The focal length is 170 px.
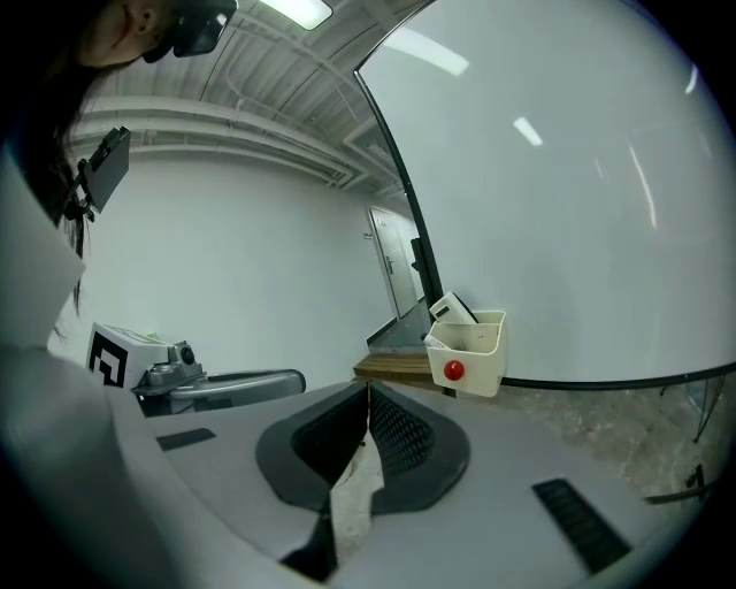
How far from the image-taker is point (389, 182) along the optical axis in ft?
8.882

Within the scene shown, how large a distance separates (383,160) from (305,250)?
1691 mm

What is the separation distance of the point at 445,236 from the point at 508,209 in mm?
118

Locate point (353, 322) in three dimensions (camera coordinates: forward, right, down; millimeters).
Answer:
(2022, -183, 337)

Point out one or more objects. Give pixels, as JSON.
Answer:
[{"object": "whiteboard", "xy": [553, 207]}, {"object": "white holder cup", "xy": [474, 350]}]

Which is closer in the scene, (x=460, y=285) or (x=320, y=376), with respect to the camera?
(x=460, y=285)

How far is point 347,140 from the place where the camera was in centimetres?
149.1

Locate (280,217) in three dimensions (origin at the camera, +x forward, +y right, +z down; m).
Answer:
(1.512, -0.869, -0.743)

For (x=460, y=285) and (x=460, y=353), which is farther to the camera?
(x=460, y=285)

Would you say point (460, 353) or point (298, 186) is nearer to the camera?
point (460, 353)

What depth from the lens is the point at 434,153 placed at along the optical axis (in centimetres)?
26.4

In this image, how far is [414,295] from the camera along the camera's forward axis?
3.547 m

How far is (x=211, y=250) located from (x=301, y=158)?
1402mm

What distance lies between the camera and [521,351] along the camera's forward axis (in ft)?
0.778

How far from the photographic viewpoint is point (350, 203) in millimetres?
2469

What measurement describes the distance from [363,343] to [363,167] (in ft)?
7.527

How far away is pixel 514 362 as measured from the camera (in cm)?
24.8

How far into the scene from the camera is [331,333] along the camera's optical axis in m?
1.748
